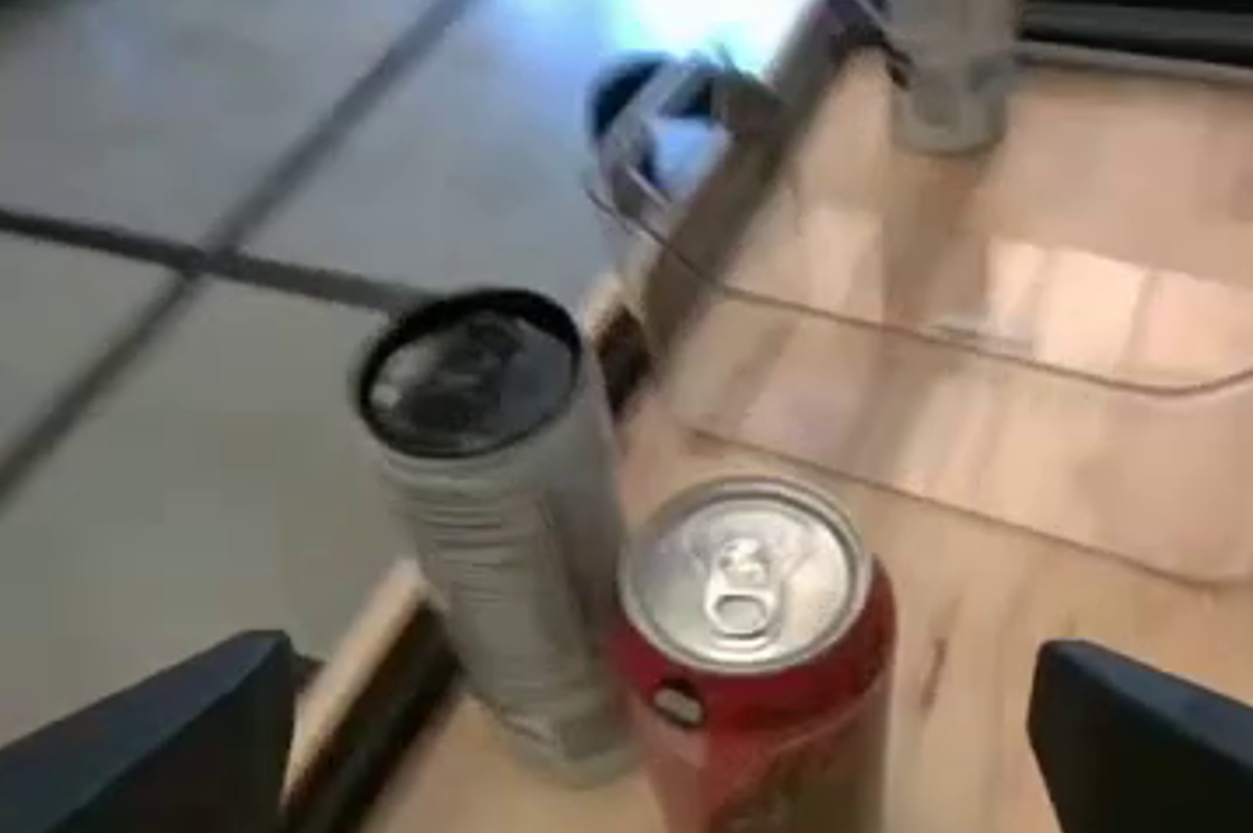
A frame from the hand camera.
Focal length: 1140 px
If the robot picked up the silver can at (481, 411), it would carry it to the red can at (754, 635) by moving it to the right in the frame.
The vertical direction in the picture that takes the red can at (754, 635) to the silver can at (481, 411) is up.
